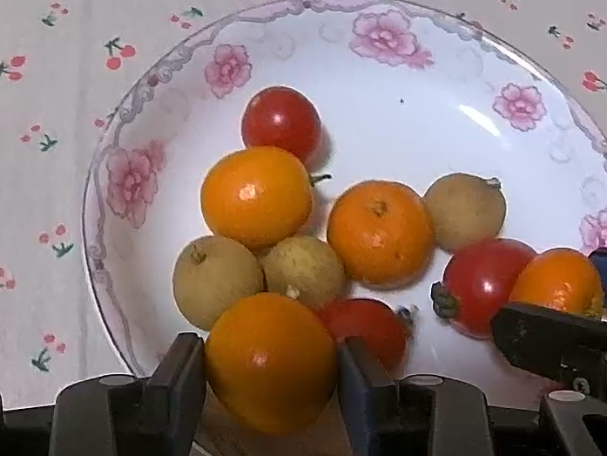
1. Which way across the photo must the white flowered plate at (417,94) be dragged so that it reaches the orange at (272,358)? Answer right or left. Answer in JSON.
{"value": "left"}
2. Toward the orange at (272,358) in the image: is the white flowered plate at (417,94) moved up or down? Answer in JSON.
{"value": "down"}
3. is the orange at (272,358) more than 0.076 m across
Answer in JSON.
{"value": false}
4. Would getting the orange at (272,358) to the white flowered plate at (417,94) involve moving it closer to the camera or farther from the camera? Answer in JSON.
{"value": "farther"}
